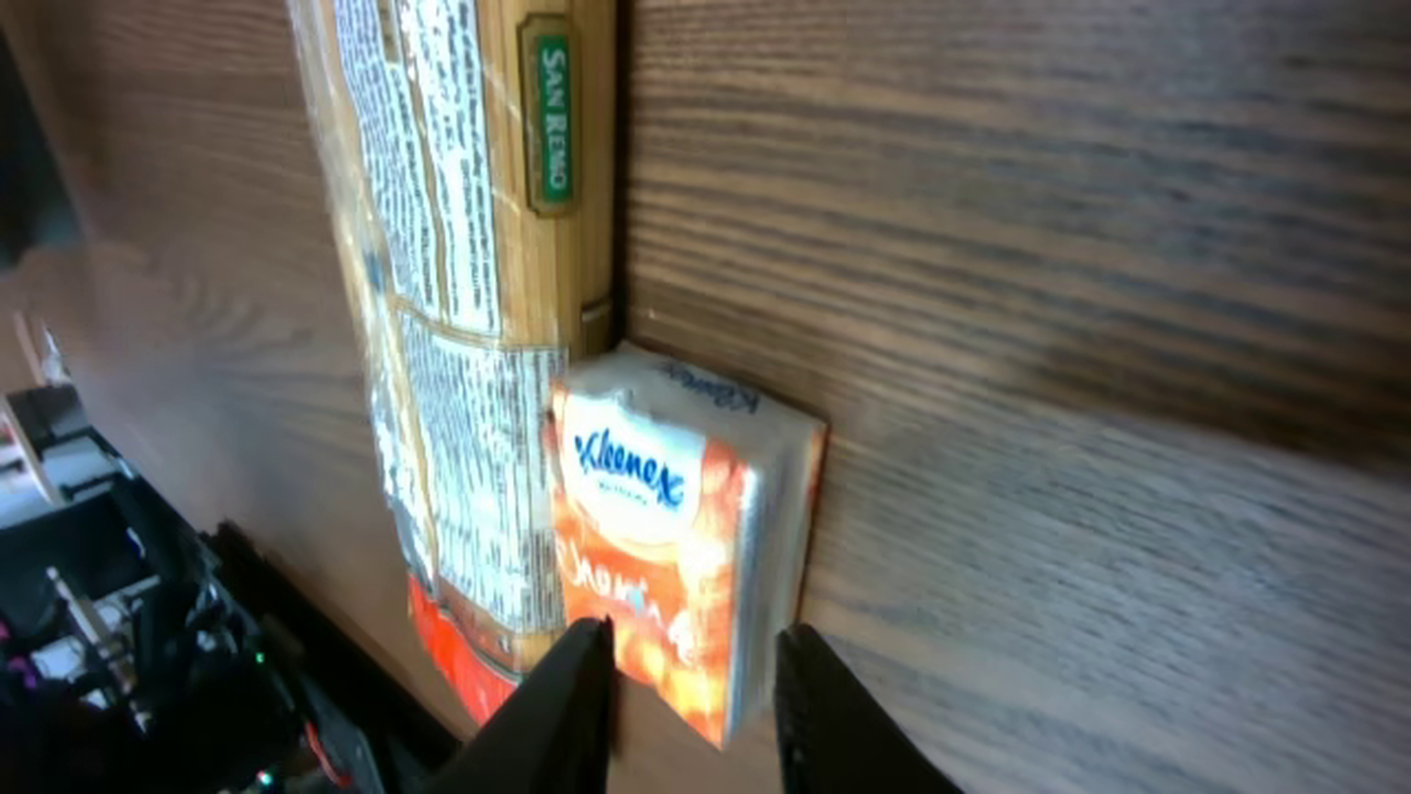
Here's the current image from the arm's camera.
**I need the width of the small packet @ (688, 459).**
Around 5.2 centimeters, I'd say.

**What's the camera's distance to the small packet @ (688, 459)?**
The camera is 12.4 centimeters from the small packet @ (688, 459).

